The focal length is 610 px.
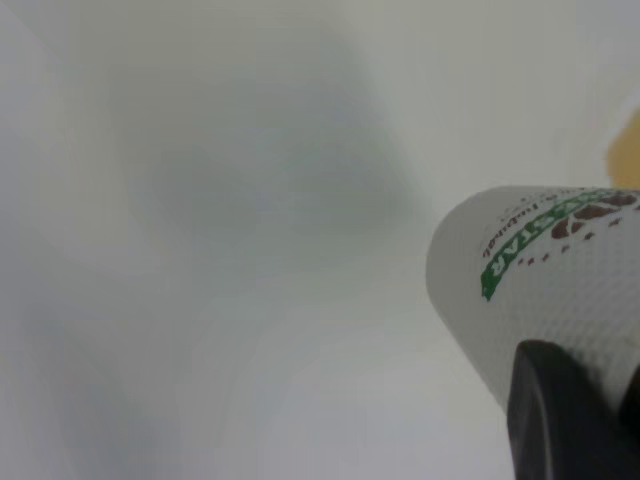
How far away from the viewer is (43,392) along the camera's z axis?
35.9cm

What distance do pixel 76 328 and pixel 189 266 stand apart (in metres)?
0.074

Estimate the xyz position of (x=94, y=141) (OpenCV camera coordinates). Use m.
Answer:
(-0.132, -0.060, 0.351)

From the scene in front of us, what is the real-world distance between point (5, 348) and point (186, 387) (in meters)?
0.105

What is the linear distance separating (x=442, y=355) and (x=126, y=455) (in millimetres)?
199

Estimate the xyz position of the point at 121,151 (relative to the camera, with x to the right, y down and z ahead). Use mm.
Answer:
(-117, -55, 353)

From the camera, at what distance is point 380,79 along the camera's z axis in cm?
36.0

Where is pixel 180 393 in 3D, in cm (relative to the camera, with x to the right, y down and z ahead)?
(-8.7, 8.7, 36.7)

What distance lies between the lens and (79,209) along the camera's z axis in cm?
35.4

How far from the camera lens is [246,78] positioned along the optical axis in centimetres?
35.4

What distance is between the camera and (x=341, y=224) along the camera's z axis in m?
0.368

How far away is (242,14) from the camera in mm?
350

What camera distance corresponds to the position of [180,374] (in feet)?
1.201

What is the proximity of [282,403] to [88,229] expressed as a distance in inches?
6.05

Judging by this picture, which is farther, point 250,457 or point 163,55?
point 250,457

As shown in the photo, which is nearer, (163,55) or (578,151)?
(163,55)

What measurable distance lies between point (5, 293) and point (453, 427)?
0.278m

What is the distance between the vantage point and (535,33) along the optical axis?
0.364 metres

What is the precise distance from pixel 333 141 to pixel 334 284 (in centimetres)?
8.6

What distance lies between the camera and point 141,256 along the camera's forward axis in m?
0.359
